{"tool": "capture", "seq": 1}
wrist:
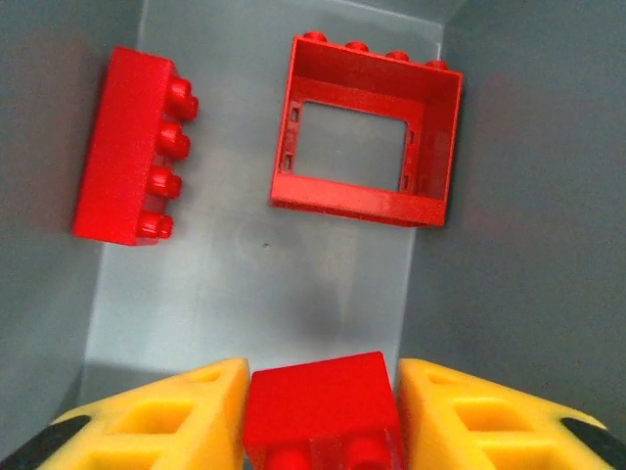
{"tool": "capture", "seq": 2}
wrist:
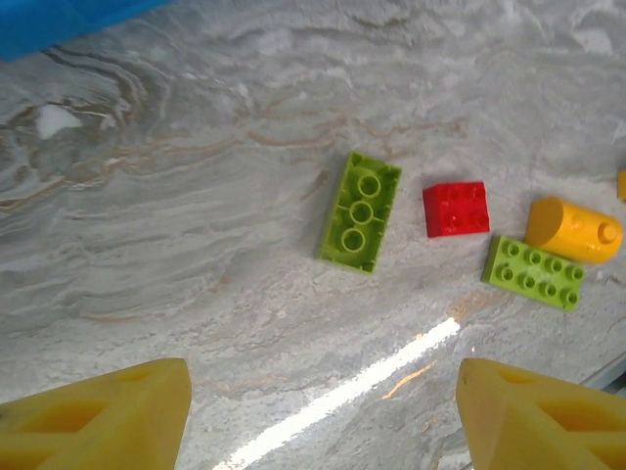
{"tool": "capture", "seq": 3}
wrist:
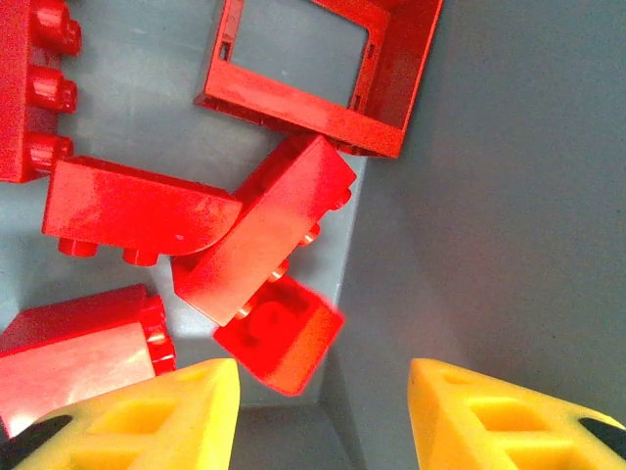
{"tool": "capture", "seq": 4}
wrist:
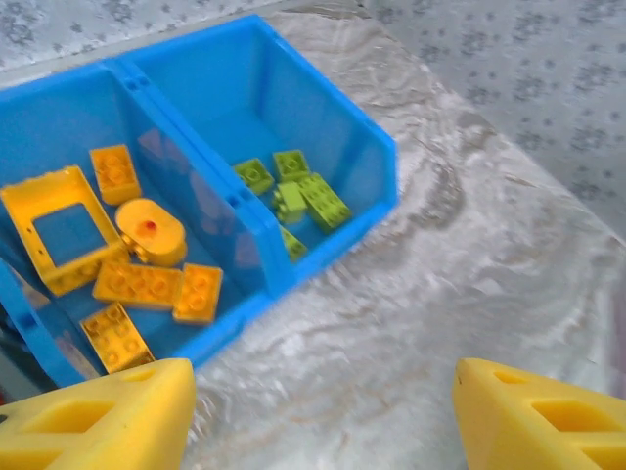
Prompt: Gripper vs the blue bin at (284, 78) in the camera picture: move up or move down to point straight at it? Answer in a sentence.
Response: In the camera picture, the jaws need to travel toward the blue bin at (284, 78) by going up.

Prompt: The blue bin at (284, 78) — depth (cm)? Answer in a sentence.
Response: The blue bin at (284, 78) appears at a camera distance of 40.5 centimetres.

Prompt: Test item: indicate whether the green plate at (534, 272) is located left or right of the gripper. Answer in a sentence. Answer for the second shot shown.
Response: In the photo, the green plate at (534, 272) is found to the right of the gripper.

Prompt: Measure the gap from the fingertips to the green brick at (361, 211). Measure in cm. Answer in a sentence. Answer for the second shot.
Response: The straight-line distance between the gripper tips and the green brick at (361, 211) is 13.8 centimetres.

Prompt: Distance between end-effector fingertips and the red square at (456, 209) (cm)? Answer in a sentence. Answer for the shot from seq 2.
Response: The Euclidean distance from the gripper fingertips to the red square at (456, 209) is 16.5 centimetres.

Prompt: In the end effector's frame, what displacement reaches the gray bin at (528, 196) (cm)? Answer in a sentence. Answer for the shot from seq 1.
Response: To bring the fingertips to the gray bin at (528, 196), the gripper must move 5.6 centimetres to the right, 3.7 centimetres up and 3.0 centimetres forward.

